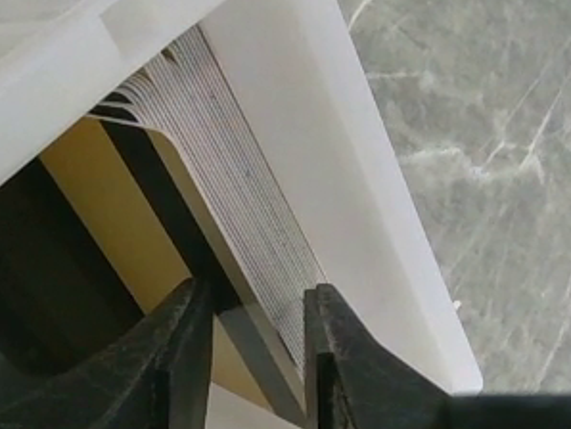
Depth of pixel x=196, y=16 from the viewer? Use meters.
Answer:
0.104 meters
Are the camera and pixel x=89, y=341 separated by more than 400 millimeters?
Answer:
no
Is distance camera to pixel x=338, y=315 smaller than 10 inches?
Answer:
yes
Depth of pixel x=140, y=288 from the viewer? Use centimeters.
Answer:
17.5 centimeters
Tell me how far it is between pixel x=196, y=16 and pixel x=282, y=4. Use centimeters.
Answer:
1.5 centimeters
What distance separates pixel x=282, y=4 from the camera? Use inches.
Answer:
4.4 inches
